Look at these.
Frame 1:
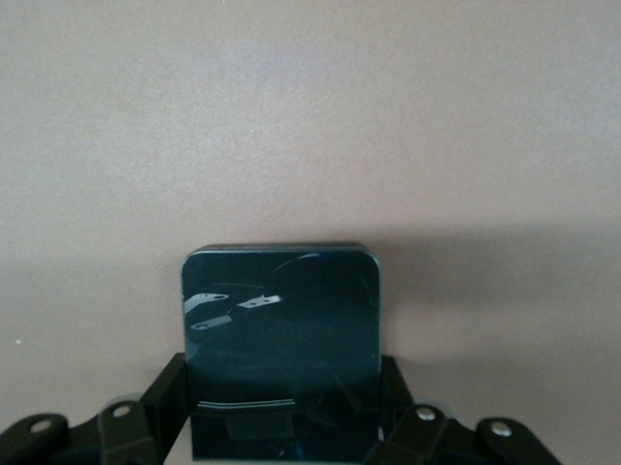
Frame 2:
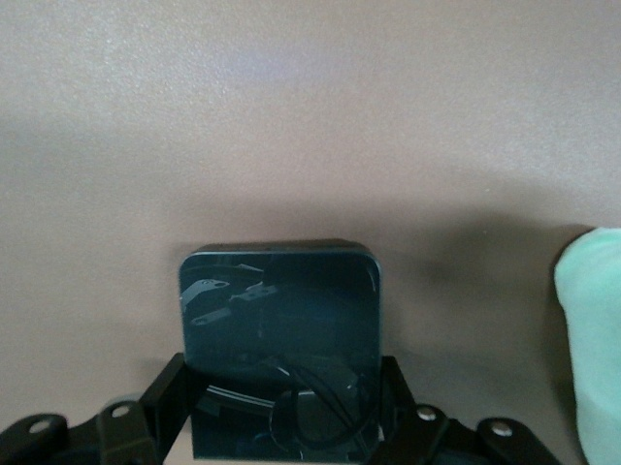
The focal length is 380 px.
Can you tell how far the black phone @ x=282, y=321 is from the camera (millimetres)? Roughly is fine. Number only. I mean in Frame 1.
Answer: 133
